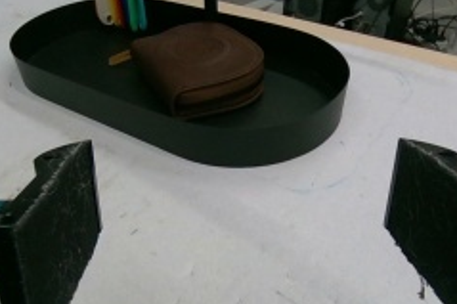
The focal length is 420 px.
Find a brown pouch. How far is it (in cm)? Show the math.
Position in the image: (199, 62)
Endpoints: (146, 79), (263, 56)
Size in the image = sqrt((263 - 146)^2 + (79 - 56)^2) = 119 px
Physical size ≈ 8.9 cm
Depth = focal length * physical size / size in the image = 420 * 8.9 / 119 = 31.4 cm
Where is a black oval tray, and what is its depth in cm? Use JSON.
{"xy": [65, 44], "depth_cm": 41.1}
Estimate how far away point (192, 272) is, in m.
0.21
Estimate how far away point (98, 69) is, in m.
0.37
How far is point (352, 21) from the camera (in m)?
1.58
